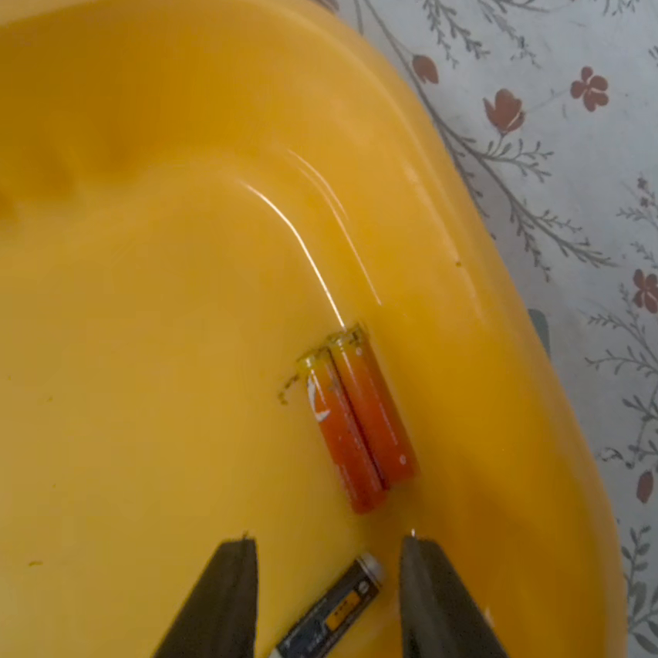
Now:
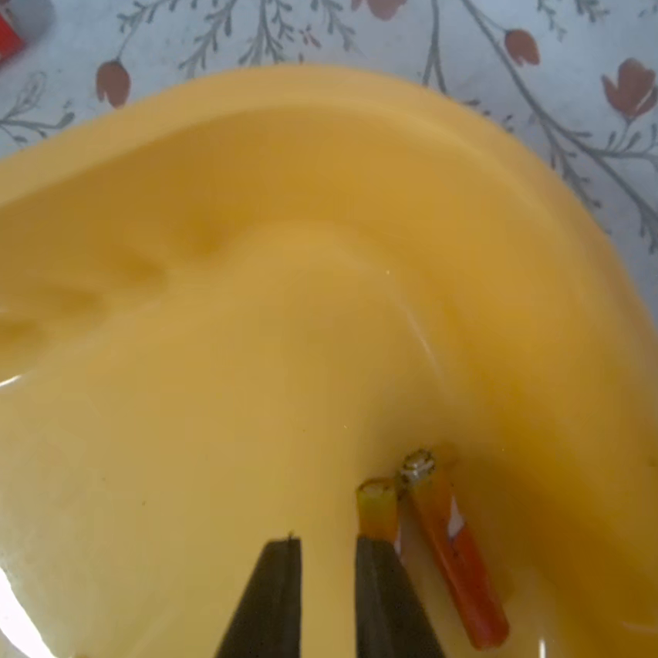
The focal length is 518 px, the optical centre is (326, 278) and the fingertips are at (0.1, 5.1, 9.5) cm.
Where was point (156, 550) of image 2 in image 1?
[70, 448]
